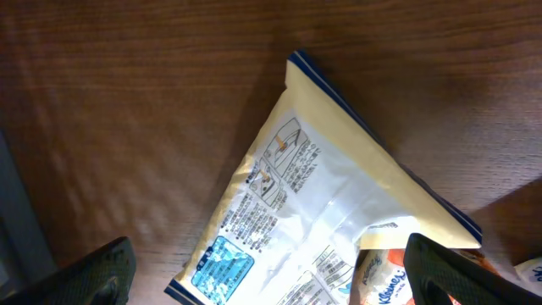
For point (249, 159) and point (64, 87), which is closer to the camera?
point (249, 159)

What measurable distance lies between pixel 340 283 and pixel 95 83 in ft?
0.720

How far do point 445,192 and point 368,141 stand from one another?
0.270 ft

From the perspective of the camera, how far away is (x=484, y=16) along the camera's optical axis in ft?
0.469

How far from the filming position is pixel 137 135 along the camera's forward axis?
213mm

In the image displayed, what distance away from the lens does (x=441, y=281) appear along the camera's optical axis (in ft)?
0.249

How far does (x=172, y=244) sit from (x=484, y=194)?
0.792 ft

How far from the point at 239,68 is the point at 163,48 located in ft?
0.181

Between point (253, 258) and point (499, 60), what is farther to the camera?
point (253, 258)

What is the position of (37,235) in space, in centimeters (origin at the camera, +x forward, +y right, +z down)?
(26.8, -23.1, 8.2)

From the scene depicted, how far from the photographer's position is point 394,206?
0.418 ft

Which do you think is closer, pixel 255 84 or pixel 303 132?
pixel 303 132

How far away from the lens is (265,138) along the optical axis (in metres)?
0.165

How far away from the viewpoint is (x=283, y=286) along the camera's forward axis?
0.636 ft

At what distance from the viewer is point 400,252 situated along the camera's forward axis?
0.172 m

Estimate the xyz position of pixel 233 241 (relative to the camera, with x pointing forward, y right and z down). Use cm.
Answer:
(20.2, -2.8, 6.5)

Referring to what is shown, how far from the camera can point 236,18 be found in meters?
0.169
